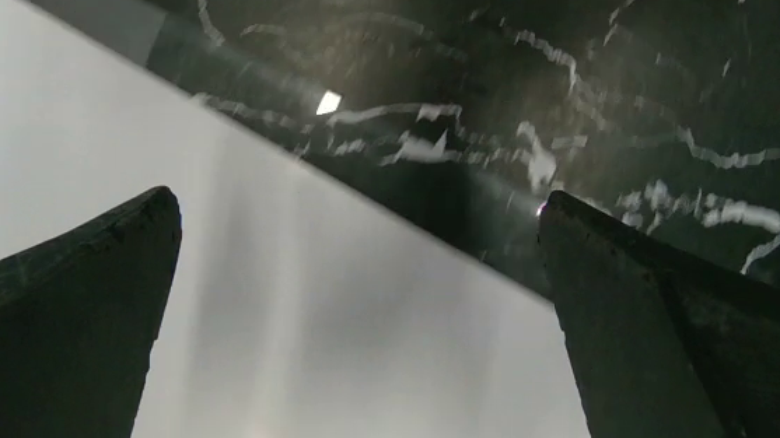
The range from the camera to the white sheet at (350,349) is 0.21 meters.
